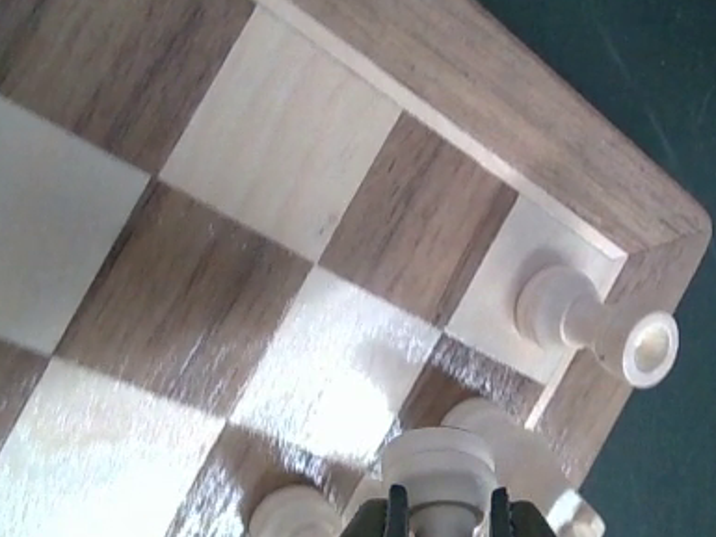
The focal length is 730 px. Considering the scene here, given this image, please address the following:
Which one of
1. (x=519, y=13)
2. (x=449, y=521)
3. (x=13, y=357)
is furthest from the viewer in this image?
(x=519, y=13)

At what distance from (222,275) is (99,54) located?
3.7cm

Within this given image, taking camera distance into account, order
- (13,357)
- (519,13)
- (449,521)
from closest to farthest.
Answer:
(449,521), (13,357), (519,13)

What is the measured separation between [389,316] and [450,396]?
23mm

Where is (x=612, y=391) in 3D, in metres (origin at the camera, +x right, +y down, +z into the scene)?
(0.058, 0.028, 0.161)

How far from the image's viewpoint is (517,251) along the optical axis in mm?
142

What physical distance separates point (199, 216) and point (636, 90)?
4.57 inches

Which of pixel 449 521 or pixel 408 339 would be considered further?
pixel 408 339

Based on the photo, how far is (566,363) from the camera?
0.503 ft

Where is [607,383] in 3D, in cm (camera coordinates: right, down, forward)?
(5.7, 2.6, 16.0)

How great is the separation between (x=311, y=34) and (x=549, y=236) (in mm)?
61

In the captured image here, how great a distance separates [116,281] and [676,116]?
0.469 ft

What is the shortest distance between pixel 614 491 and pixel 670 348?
0.098 meters

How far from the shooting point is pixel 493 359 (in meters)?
0.145

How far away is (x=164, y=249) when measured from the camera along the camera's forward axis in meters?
0.116

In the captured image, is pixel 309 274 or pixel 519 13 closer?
pixel 309 274

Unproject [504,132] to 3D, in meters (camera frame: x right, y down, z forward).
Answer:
(0.028, -0.025, 0.135)

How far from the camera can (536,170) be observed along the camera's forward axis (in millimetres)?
139

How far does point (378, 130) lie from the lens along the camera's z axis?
0.125 m

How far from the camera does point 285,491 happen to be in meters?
0.132

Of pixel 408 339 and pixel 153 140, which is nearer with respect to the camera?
pixel 153 140

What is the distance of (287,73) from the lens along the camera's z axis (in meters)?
0.117

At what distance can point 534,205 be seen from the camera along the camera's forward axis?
14.1 centimetres
